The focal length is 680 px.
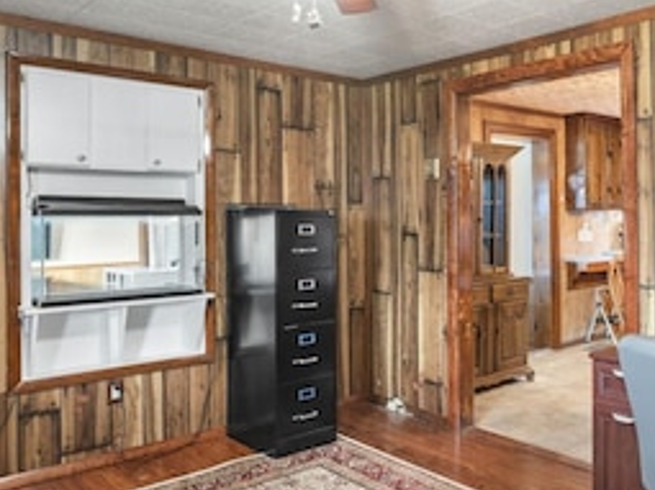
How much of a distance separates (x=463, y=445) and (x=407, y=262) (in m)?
1.36

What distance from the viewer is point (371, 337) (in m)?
5.21

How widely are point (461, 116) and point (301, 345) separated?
1766mm

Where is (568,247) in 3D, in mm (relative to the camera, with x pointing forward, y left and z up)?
(6579, -2496, -30)

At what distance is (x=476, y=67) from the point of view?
13.7 ft

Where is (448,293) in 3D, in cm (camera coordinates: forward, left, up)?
(449, -84, -32)

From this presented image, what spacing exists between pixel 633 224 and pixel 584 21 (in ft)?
3.69

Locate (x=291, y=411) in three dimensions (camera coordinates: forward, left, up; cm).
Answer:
(419, 15, -97)

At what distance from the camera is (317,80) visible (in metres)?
4.94

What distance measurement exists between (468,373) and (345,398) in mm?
1057

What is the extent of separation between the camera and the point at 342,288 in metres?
5.15

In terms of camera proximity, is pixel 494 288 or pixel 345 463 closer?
pixel 345 463

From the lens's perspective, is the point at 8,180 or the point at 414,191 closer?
the point at 8,180

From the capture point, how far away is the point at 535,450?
3.89m

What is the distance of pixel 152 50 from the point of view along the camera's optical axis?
4342 millimetres

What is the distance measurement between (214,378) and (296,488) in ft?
3.77

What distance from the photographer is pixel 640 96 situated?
3.15 metres

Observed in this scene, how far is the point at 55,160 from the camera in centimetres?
410

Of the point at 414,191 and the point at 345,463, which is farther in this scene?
the point at 414,191

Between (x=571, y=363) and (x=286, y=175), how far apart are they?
3.21 meters

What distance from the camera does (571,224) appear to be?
659 cm
